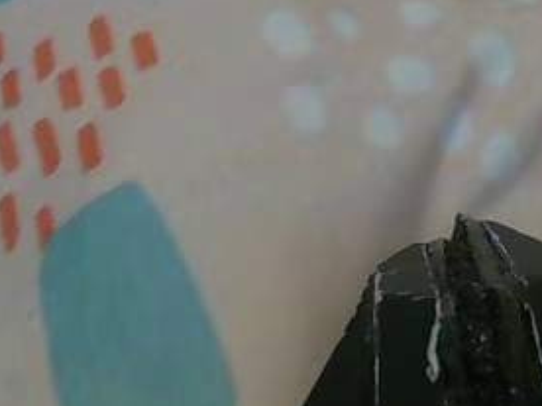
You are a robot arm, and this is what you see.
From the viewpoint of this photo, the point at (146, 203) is 11 cm away.
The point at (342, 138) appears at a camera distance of 11 cm.
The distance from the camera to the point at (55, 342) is 10 cm.
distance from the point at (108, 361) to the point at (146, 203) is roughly 2 cm
